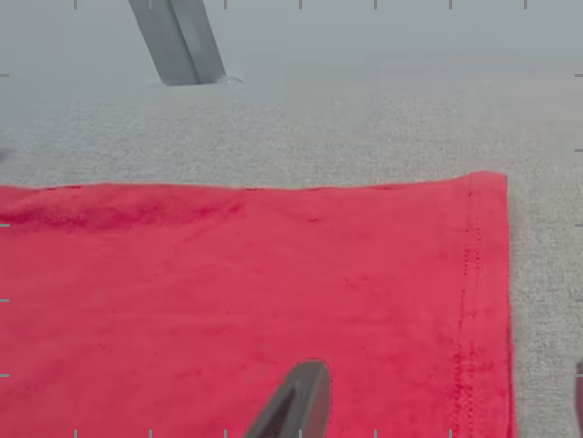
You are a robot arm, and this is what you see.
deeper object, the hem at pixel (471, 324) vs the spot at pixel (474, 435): The hem at pixel (471, 324)
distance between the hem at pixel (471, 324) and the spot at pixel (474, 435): 47 mm
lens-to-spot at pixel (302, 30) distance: 683 mm
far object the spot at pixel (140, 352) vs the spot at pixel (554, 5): The spot at pixel (554, 5)
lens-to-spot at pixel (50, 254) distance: 289 mm
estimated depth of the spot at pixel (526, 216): 255 mm
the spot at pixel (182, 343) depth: 229 mm
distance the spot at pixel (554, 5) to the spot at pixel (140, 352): 537 mm
